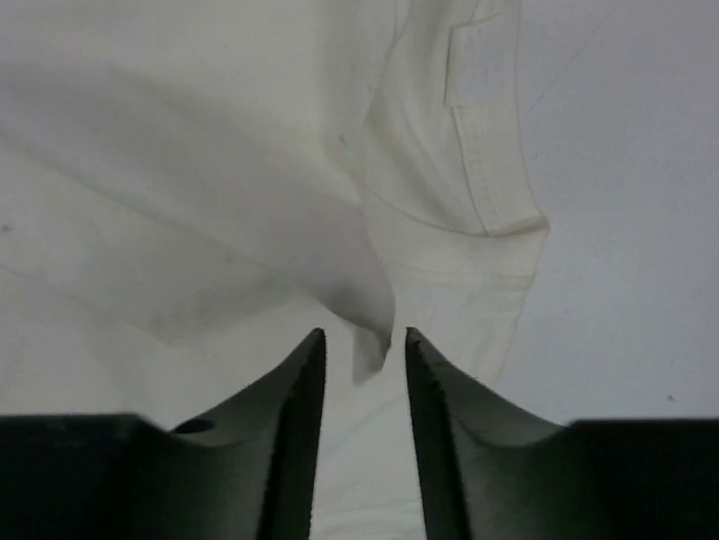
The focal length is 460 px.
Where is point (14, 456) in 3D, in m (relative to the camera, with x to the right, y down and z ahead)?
(-0.025, 0.013, 0.033)

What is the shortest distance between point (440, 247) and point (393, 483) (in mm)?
139

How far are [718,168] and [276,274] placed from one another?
0.235 m

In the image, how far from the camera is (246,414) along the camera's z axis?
0.268 ft

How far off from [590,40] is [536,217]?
0.259 feet

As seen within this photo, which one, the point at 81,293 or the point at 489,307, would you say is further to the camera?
the point at 489,307

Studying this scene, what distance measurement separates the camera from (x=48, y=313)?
178 millimetres

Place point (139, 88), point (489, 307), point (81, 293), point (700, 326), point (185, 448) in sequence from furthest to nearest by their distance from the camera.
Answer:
point (700, 326)
point (489, 307)
point (81, 293)
point (139, 88)
point (185, 448)

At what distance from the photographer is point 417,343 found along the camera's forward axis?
131 mm

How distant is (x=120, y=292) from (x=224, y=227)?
0.048 m

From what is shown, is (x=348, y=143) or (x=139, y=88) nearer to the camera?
(x=139, y=88)

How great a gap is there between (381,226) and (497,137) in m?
0.063

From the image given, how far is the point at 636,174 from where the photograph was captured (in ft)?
0.735

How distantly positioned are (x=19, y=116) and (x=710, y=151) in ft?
0.994

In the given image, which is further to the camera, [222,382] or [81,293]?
[222,382]

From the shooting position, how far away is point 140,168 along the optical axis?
16.8 centimetres

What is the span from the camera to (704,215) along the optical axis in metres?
0.244

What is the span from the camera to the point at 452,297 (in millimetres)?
220

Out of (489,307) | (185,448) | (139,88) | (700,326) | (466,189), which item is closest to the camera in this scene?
(185,448)

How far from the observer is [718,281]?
26.5 cm

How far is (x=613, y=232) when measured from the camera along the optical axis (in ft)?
0.764

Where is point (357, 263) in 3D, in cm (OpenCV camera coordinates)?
(-0.1, -0.3, 20.2)

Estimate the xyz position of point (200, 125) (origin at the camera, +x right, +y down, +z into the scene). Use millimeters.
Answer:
(-58, -52, 168)
